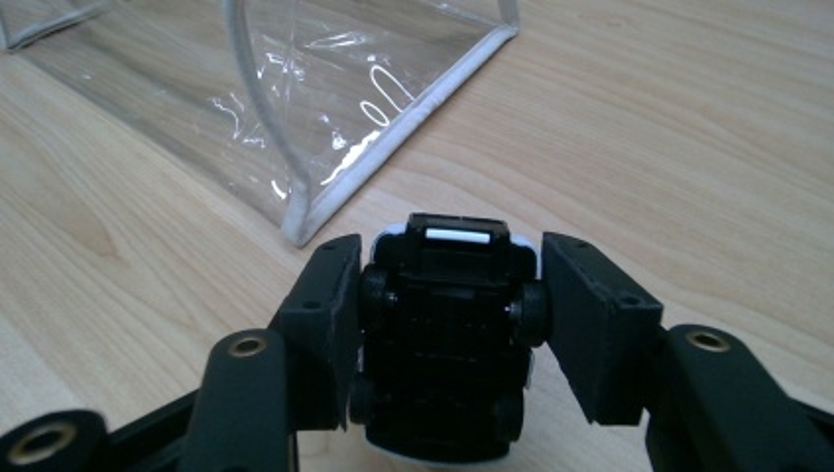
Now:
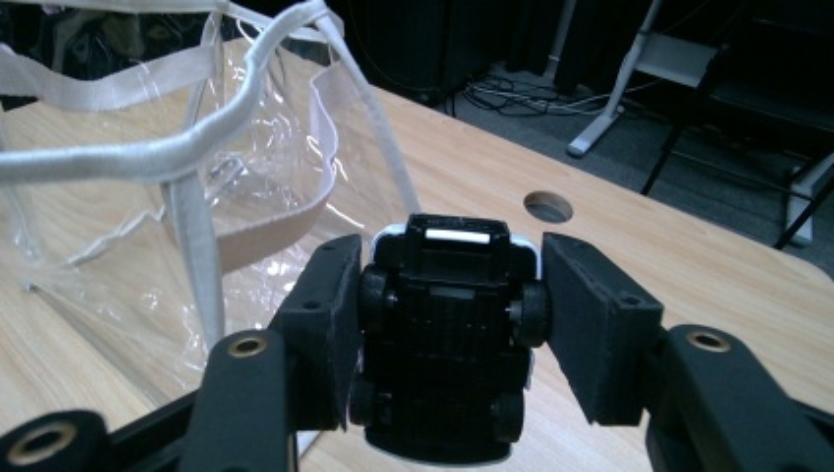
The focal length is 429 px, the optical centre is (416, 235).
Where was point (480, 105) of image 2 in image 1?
out of view
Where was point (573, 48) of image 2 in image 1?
out of view
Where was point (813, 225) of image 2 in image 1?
out of view
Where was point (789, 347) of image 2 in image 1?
out of view
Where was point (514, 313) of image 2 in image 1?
on the gripper
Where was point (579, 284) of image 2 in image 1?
on the gripper
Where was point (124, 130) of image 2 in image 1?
out of view
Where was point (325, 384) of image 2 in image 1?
on the gripper
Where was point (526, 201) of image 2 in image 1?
out of view
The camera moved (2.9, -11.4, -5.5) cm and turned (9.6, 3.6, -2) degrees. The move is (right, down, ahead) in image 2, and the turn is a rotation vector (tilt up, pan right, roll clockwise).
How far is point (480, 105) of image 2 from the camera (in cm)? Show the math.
Same point in image 1: out of view, so can't triangulate
Estimated depth: about 182.2 cm
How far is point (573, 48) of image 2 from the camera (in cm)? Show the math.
Same point in image 1: out of view, so can't triangulate
Estimated depth: about 180.7 cm
